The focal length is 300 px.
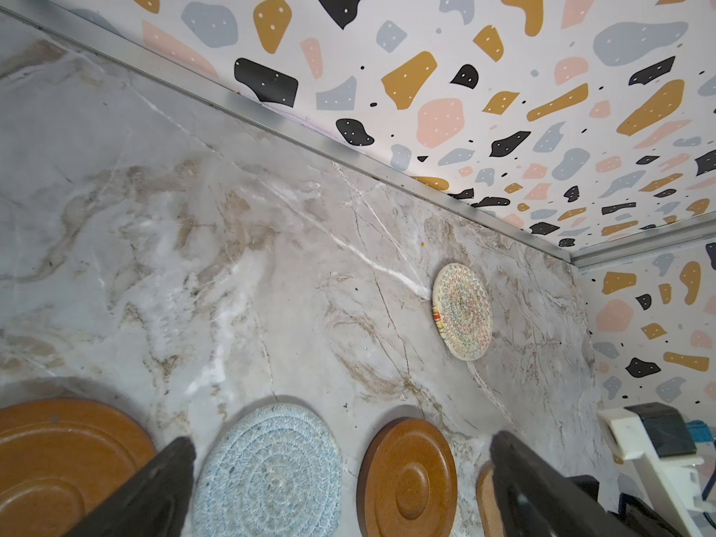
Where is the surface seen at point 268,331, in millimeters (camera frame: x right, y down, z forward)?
(-69, 46, 225)

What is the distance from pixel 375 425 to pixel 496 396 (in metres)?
0.19

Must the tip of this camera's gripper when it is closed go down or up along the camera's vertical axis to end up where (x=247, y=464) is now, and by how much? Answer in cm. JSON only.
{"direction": "down", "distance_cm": 6.5}

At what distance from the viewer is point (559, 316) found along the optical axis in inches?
20.35

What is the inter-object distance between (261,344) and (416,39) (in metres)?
0.26

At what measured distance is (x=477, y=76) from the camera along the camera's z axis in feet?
0.93

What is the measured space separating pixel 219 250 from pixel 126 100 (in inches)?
4.53

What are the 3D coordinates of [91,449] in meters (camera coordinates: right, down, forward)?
(-0.139, 0.088, 0.145)

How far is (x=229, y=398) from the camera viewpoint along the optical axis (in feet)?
0.65

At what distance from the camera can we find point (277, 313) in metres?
0.23

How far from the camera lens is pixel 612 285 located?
0.62 meters

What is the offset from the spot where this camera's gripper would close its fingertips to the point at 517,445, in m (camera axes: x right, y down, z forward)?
(0.051, -0.009, -0.007)

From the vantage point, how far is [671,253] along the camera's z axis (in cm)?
55.9

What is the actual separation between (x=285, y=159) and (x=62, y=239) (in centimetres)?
16.7

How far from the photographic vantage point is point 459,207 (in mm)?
446

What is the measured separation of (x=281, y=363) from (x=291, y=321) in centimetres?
3.1

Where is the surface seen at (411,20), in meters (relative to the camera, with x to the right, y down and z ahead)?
(0.039, -0.174, 0.239)

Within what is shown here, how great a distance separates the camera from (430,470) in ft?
0.89

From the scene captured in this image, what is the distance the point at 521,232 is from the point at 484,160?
0.21 meters

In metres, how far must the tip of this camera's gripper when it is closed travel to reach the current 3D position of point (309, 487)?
0.15

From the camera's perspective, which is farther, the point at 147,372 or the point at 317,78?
the point at 317,78

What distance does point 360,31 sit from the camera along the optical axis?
0.24 m

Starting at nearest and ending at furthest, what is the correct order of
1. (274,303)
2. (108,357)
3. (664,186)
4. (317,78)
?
(108,357)
(274,303)
(317,78)
(664,186)

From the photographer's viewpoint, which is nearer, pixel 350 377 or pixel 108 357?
pixel 108 357

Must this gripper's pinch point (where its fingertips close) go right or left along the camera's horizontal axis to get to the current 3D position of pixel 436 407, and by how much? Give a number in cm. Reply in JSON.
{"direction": "right", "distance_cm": 8.6}

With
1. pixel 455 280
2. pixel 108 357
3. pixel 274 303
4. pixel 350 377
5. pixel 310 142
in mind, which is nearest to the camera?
pixel 108 357

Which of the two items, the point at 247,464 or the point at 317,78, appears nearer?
the point at 247,464
